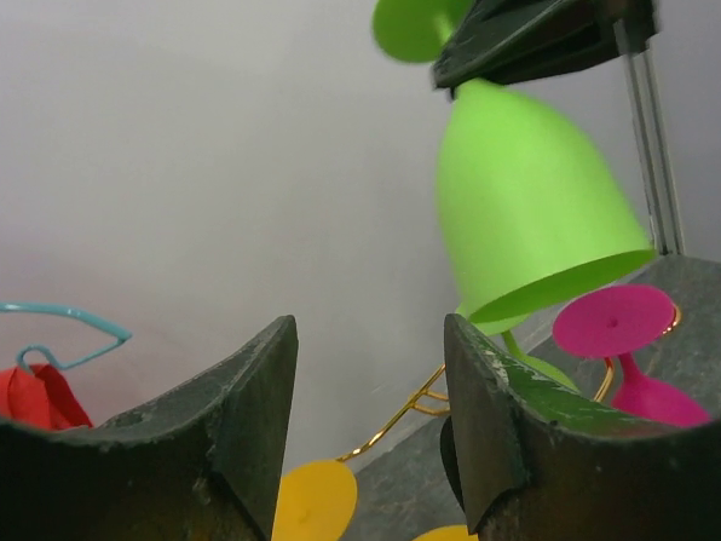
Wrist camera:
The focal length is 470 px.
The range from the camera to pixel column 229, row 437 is 80 mm.
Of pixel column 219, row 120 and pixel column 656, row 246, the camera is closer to pixel column 219, row 120.
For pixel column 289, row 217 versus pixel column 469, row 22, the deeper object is pixel column 289, row 217.
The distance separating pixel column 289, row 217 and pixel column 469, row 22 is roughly 359 mm.
